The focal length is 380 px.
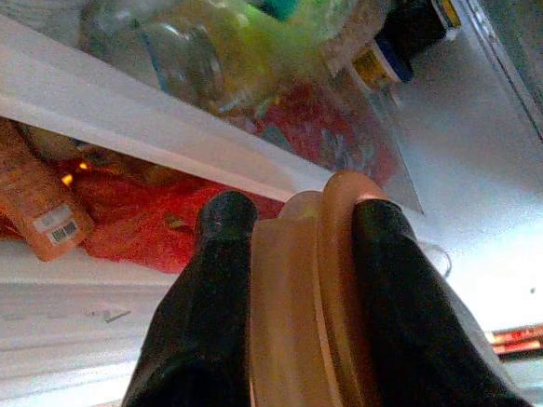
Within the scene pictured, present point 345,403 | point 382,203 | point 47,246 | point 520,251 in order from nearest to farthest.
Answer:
1. point 345,403
2. point 382,203
3. point 47,246
4. point 520,251

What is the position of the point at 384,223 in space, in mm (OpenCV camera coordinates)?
(24, 4, 82)

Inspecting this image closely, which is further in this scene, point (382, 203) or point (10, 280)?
point (10, 280)

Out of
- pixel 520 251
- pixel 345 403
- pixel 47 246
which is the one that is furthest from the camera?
pixel 520 251

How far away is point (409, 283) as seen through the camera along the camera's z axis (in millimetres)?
65

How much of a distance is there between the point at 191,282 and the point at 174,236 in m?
0.272

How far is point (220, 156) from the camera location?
0.174 meters

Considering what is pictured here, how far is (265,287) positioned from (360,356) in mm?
25

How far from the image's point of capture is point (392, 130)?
52.4cm

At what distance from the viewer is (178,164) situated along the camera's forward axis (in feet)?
0.521

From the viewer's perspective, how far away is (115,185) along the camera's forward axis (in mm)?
306

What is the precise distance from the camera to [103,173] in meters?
0.302

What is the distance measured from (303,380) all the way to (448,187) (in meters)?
0.456

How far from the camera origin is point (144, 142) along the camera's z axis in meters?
0.141

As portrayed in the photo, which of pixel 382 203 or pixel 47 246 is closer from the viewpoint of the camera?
pixel 382 203

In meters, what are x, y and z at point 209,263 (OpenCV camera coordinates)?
(-0.012, 0.011, 0.071)

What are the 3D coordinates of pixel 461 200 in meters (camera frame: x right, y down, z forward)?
(0.232, -0.003, 0.462)

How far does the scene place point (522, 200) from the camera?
1.403 ft

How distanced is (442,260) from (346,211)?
1.431 feet

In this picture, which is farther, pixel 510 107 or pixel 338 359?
pixel 510 107

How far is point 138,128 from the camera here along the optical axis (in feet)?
0.454

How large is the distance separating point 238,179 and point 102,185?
164mm

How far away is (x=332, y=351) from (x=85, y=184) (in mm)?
277
